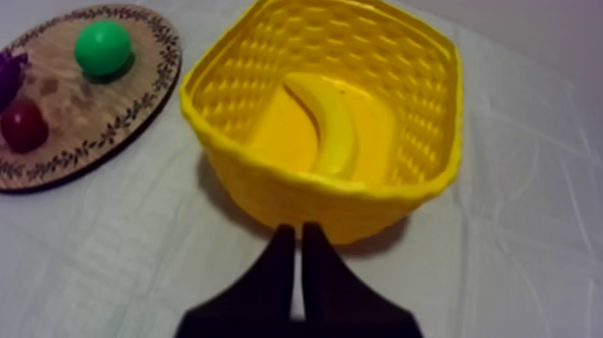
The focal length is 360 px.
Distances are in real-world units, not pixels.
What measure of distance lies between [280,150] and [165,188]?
10.6 cm

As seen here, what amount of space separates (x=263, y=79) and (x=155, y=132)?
11.3cm

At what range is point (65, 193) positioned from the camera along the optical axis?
0.852 feet

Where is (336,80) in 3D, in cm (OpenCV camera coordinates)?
(3.7, -9.5, 37.3)

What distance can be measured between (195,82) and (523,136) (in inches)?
15.40

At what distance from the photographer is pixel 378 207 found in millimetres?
192

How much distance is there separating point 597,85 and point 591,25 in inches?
5.19

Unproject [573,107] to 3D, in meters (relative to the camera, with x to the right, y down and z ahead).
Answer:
(0.454, -0.103, 0.458)

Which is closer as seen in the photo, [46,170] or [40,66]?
[46,170]

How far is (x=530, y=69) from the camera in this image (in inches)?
19.34

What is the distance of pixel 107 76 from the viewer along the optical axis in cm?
34.1

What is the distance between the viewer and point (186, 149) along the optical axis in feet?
0.996

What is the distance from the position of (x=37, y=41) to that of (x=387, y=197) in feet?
1.588

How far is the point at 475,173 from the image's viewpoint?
339mm

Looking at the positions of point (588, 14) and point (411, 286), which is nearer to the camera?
point (411, 286)

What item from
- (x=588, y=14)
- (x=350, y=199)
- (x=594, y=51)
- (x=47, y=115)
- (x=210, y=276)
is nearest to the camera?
(x=350, y=199)

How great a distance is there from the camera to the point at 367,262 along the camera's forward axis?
10.60 inches

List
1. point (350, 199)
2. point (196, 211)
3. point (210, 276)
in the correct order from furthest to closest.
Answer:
point (196, 211), point (210, 276), point (350, 199)

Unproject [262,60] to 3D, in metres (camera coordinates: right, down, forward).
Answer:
(-0.036, -0.099, 0.313)

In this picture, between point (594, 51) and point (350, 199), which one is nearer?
point (350, 199)

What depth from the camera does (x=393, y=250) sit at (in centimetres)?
27.8

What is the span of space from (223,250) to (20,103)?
247 millimetres

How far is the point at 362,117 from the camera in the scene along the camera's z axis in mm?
353
